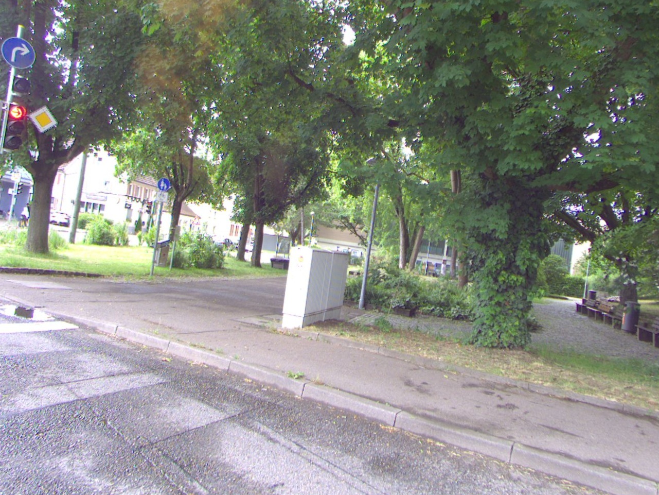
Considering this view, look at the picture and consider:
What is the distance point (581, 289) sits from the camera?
5230 centimetres

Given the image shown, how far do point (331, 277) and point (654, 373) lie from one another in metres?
5.77

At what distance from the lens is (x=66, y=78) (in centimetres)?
1390

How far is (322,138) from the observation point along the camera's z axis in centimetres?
1044

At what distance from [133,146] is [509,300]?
893 inches

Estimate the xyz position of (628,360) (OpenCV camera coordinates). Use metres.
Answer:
(6.25, 2.26, 10.58)

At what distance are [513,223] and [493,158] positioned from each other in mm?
1461

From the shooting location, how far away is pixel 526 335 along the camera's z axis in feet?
27.8

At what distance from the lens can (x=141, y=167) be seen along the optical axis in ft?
85.9

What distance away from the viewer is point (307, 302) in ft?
27.4

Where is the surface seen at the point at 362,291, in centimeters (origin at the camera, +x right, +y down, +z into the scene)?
(95, 123, 1474)

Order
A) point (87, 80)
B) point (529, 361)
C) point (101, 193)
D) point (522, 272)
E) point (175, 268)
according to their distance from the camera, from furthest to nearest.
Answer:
point (101, 193)
point (175, 268)
point (87, 80)
point (522, 272)
point (529, 361)

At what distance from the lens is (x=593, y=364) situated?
339 inches

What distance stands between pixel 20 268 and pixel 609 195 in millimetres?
12140

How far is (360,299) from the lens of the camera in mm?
14677

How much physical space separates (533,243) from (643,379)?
2663 millimetres

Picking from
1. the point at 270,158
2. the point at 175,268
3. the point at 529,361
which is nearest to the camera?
the point at 529,361

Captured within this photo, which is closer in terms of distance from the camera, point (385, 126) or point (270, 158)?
point (385, 126)

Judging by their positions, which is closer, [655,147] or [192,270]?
[655,147]

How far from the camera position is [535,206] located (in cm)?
844

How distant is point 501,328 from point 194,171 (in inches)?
1075

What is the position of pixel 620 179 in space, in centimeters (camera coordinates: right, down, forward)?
(401, -90, 693)
